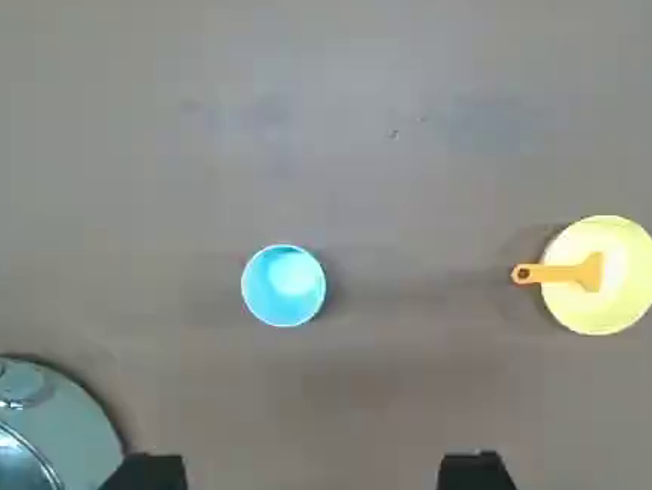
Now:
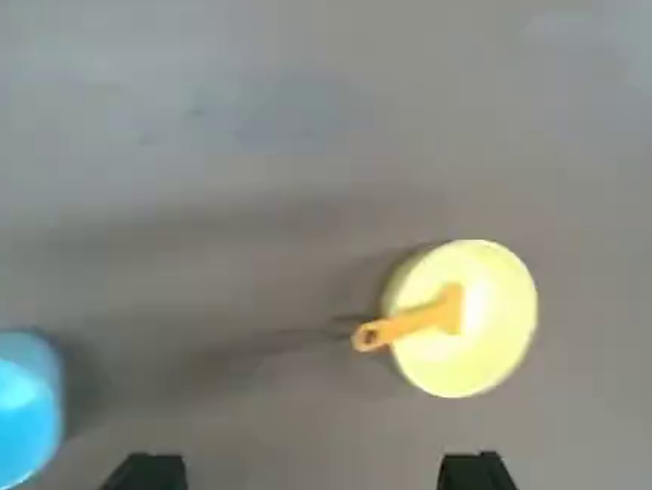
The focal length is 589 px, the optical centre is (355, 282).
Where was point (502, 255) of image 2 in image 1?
[637, 234]
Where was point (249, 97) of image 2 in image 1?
[458, 110]
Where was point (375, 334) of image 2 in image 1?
[528, 272]
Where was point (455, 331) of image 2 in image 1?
[596, 288]
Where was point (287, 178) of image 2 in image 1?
[478, 164]
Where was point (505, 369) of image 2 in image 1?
[634, 317]
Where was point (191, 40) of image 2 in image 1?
[425, 73]
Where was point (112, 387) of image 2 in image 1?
[351, 292]
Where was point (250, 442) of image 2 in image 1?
[434, 348]
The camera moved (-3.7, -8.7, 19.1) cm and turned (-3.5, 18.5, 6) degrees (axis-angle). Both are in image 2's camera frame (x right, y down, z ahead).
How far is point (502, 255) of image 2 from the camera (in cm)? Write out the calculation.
Same point in image 1: (637, 234)
Lens distortion: small
Without the rotation = (637, 234) rotated by (3.5, -18.5, -6) degrees = (422, 186)
Parallax in x = 422 - 502 = -80 px
Pixels from centre = 422 - 355 = 67 px
Depth = (focal length * move right - pixels from centre * move ahead) / parallax = (589 * (-3.7) - 67 * 19.1) / (-80) = (-2179.3 - 1279.7) / (-80) = -3459 / (-80) = 43.2 cm
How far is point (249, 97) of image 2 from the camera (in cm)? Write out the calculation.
Same point in image 1: (458, 110)
Lens distortion: small
Without the rotation = (458, 110) rotated by (3.5, -18.5, -6) degrees = (246, 70)
Parallax in y = 70 - 97 = -27 px
Pixels from centre = 70 - 282 = -212 px
Depth = (focal length * move down - pixels from centre * move ahead) / parallax = (589 * (-8.7) - (-212) * 19.1) / (-27) = (-5124.3 - (-4049.2)) / (-27) = -1075.1 / (-27) = 39.8 cm
